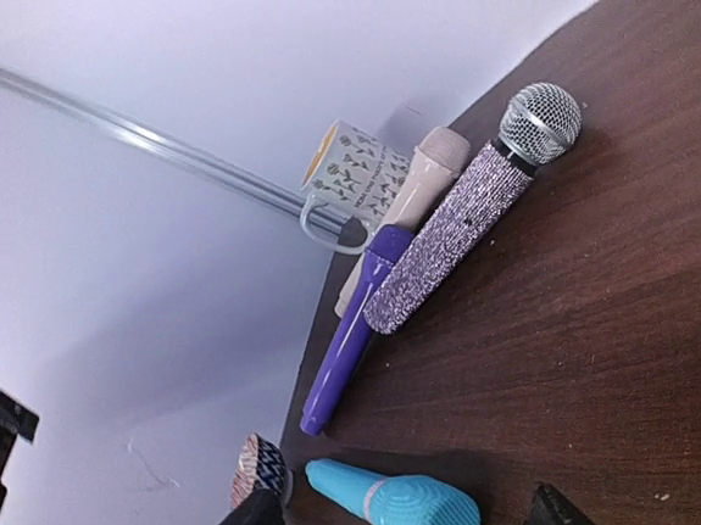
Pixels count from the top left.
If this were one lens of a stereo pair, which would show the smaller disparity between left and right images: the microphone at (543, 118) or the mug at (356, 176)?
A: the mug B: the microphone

A

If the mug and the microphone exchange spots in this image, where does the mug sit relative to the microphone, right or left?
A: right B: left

A

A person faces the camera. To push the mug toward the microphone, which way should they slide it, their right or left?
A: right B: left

B

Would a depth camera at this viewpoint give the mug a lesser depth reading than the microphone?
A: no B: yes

A

